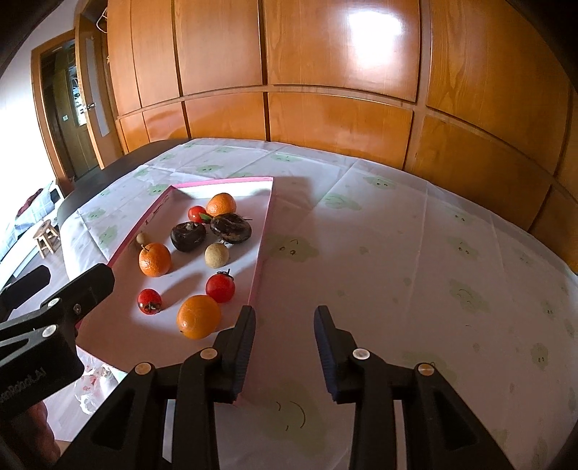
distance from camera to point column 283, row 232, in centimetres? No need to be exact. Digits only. 28
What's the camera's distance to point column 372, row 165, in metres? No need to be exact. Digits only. 0.43
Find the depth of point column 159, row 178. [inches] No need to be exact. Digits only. 17
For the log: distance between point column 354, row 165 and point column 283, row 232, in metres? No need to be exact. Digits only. 0.26
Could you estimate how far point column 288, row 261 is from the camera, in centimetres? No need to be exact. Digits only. 24
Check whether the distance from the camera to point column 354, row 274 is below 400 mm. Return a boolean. True
